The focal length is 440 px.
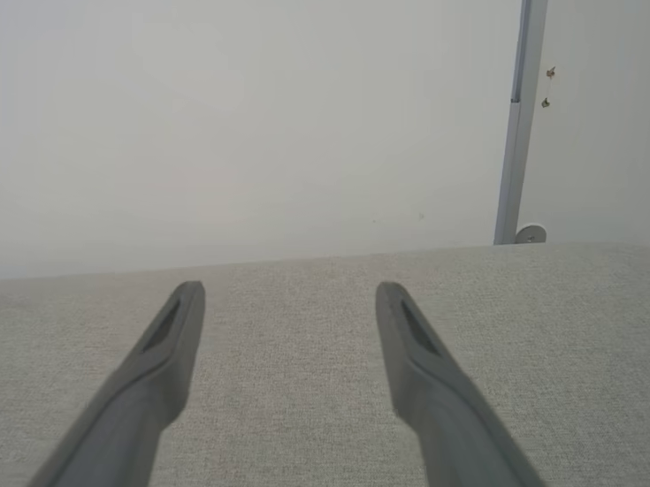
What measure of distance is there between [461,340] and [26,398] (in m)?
0.303

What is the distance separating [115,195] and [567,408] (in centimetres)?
54.3

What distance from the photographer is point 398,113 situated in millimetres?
534

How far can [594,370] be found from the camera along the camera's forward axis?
28.9cm

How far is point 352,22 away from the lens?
18.94 inches

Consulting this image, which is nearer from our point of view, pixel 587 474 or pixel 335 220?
pixel 587 474

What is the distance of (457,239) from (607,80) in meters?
0.267

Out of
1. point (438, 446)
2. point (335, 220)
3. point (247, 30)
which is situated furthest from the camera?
point (335, 220)

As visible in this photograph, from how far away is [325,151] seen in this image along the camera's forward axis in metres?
0.552

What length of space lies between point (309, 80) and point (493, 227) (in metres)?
0.319

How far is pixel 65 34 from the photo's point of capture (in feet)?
1.523

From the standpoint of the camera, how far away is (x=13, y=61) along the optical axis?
0.473m

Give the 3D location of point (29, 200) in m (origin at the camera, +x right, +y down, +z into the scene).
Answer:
(-0.409, -0.059, 0.562)

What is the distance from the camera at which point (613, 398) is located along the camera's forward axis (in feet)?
0.891

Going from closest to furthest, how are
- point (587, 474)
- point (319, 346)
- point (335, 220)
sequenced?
point (587, 474) < point (319, 346) < point (335, 220)

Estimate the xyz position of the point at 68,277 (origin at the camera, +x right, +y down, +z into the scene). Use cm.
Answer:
(-27.8, 3.7, 45.0)

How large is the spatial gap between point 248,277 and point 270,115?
0.222 meters

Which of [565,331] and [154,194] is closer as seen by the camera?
[565,331]

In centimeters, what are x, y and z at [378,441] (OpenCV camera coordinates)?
(2.9, 10.8, 24.9)

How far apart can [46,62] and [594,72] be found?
0.669 meters

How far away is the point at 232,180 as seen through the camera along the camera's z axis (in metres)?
0.565

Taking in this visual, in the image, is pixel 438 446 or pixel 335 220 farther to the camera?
pixel 335 220

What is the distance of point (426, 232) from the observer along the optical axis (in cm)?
61.5
